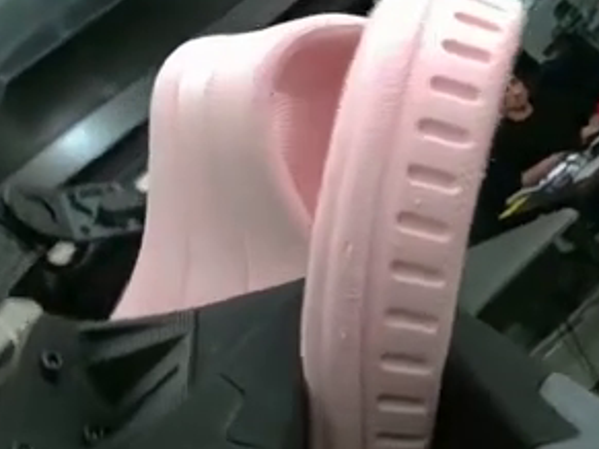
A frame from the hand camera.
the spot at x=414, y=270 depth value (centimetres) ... 8
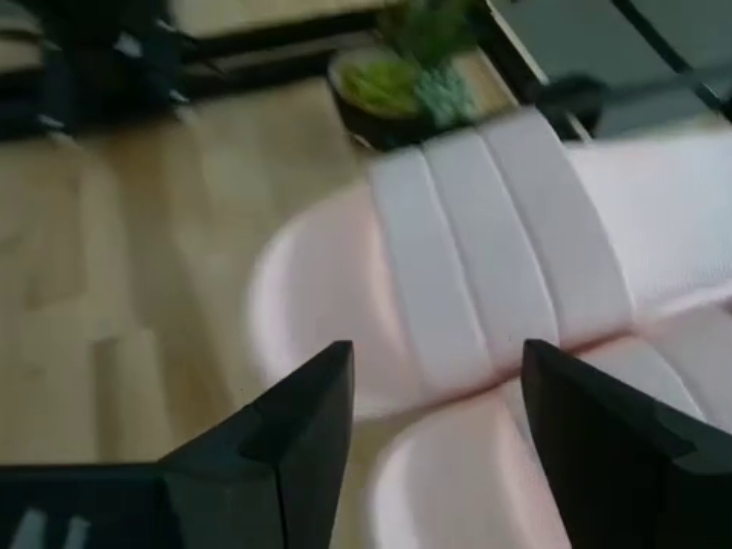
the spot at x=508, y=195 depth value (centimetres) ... 18
